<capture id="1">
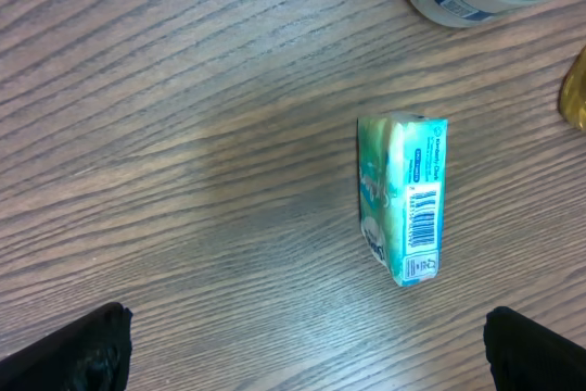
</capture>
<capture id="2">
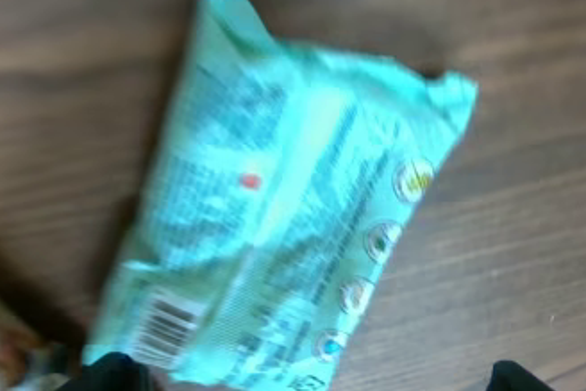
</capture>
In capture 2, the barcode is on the left.
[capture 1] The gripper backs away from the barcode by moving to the left.
